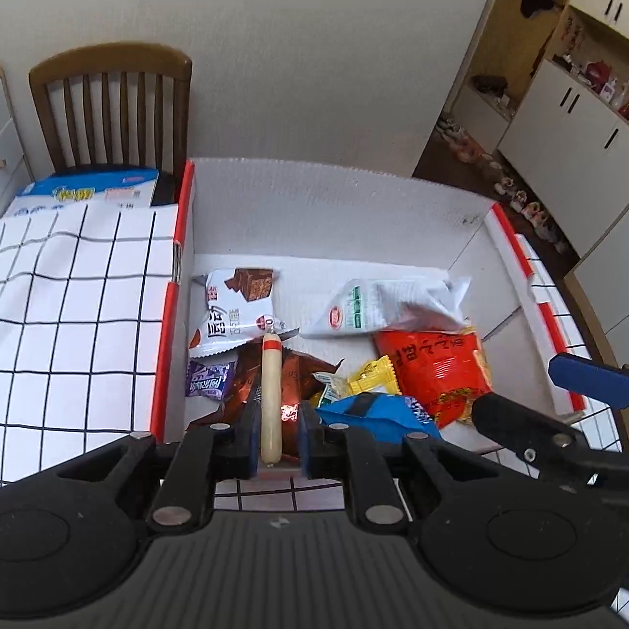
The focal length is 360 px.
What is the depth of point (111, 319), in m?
0.28
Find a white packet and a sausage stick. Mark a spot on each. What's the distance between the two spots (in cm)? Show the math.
White packet: at (367, 307), depth ≈ 26.9 cm
Sausage stick: at (273, 346), depth ≈ 16.4 cm
Gap across the image ≈ 7.3 cm
Depth gap = 26.9 - 16.4 = 10.5 cm
Straight-line distance = √(gap across the image² + depth gap²) = √(7.3² + 10.5²) = 12.8 cm
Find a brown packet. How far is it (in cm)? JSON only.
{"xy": [300, 385], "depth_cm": 22.8}
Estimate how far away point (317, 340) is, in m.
0.30
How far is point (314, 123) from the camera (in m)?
0.95
